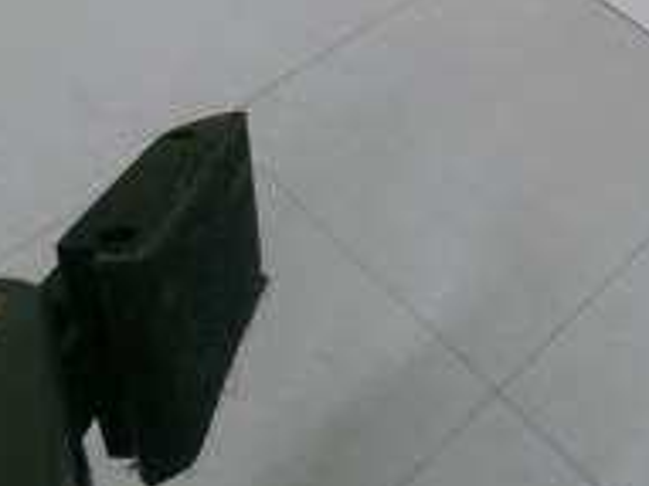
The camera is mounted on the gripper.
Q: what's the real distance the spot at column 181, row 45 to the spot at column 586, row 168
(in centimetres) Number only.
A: 10.5
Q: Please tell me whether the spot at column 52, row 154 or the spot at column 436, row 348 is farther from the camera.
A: spot at column 52, row 154
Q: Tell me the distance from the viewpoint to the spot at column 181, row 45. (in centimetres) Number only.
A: 19.2
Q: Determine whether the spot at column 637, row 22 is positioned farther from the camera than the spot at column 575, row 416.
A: yep
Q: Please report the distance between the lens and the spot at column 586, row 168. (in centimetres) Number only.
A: 16.4
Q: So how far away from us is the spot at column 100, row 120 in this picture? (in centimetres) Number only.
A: 18.0
